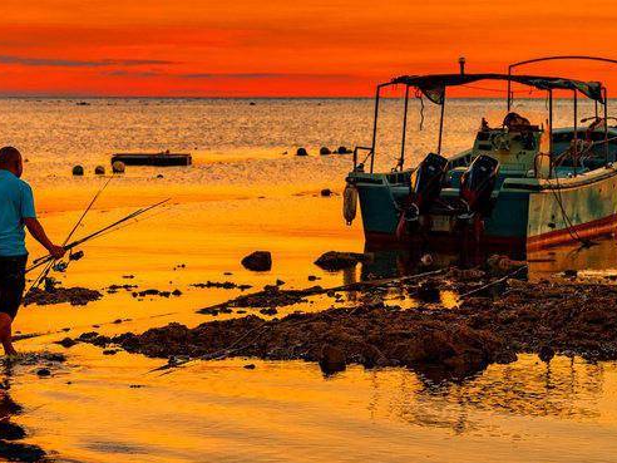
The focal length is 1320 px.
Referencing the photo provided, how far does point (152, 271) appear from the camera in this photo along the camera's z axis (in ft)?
64.7

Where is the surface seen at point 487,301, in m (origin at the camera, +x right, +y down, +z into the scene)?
(2.18, 0.86, 16.31)

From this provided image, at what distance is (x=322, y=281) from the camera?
62.1ft

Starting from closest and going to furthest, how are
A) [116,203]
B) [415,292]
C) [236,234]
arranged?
[415,292], [236,234], [116,203]

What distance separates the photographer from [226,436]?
980cm

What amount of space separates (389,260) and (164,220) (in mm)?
9152

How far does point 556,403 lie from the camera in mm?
10921

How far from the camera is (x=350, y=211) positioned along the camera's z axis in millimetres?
23947

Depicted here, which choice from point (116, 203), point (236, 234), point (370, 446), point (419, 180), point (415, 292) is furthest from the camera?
point (116, 203)

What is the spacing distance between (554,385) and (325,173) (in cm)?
4233

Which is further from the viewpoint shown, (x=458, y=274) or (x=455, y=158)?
(x=455, y=158)

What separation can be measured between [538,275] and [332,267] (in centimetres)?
312

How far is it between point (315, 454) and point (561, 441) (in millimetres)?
1847

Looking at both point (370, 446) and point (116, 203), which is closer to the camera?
point (370, 446)

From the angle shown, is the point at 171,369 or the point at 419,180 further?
the point at 419,180

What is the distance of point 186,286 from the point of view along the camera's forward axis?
705 inches

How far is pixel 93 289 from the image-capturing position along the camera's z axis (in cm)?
1756

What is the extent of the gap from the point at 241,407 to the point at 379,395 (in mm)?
1209

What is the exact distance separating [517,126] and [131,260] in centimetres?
887

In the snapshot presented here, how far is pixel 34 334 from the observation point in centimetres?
1383

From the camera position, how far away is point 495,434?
989 centimetres

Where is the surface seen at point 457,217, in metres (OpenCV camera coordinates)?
(2.50, -0.23, 22.50)

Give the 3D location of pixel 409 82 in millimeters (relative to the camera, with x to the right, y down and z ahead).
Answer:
(1852, -2746, 24491)
